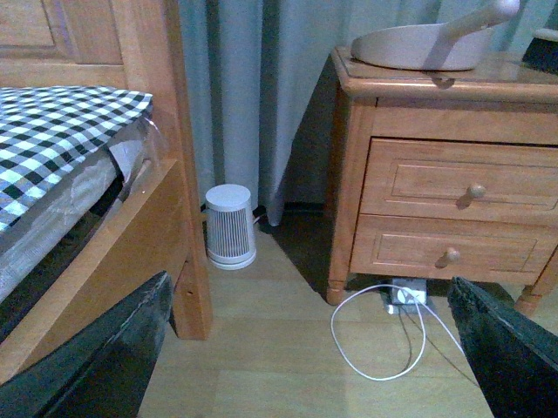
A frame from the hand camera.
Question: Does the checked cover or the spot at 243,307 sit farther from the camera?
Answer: the spot at 243,307

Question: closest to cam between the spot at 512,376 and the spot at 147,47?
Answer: the spot at 512,376

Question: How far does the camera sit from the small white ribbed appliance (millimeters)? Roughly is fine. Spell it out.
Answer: eight hundred sixty-three millimetres

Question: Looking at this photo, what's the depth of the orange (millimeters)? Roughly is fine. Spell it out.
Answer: not found

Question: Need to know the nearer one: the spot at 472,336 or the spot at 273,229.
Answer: the spot at 472,336

